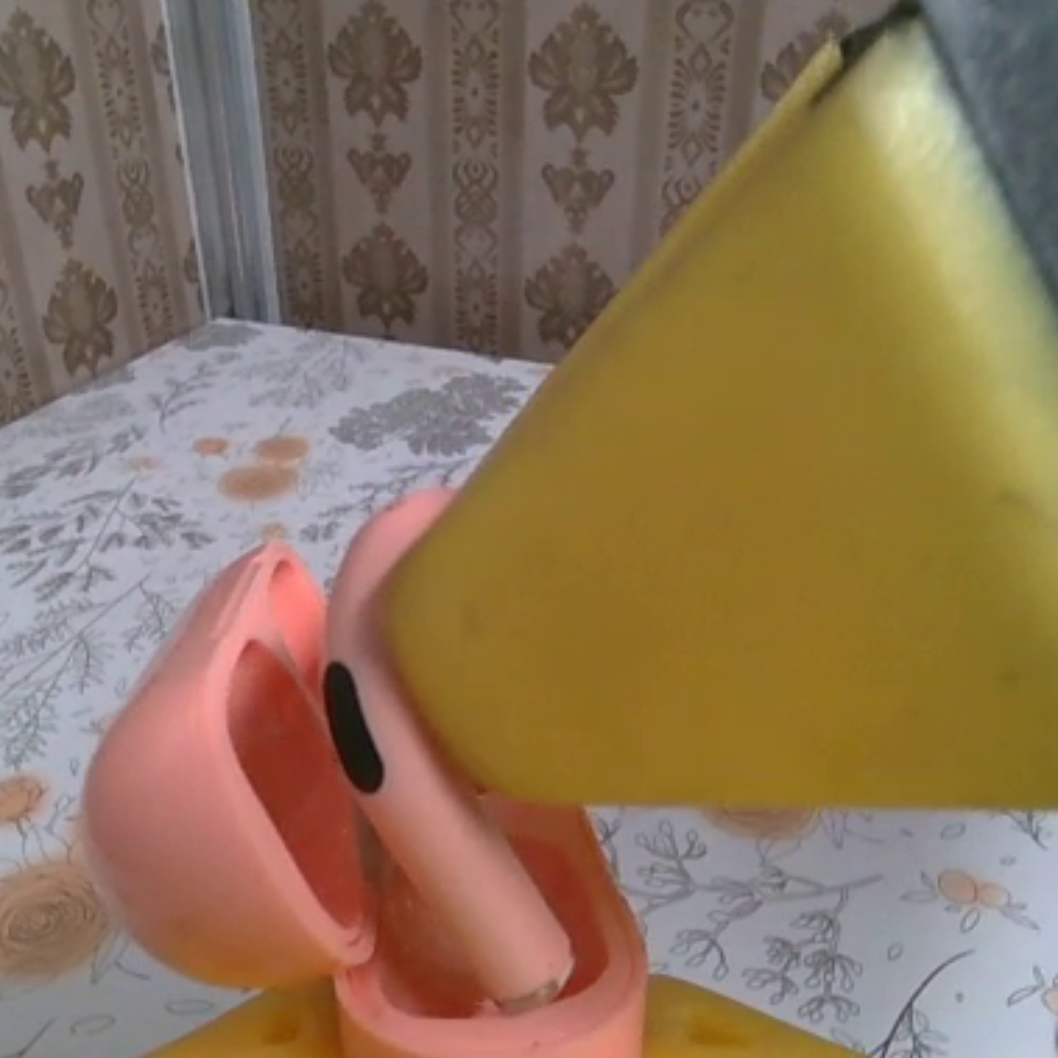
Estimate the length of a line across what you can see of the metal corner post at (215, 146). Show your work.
Real span ~ 5.4 cm
Edges: (185, 150), (263, 142)
Span in the image = sqrt((263 - 185)**2 + (150 - 142)**2) = 78 px
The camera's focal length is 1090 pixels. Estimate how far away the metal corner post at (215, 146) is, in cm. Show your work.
Distance = focal length * real span / span in the image = 1090 * 5.4 / 78 = 75.5 cm
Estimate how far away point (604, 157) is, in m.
0.666
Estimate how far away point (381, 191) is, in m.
0.741
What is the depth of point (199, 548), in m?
0.492
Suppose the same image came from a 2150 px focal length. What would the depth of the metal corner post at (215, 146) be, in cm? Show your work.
Distance = focal length * real span / span in the image = 2150 * 5.4 / 78 = 148.8 cm
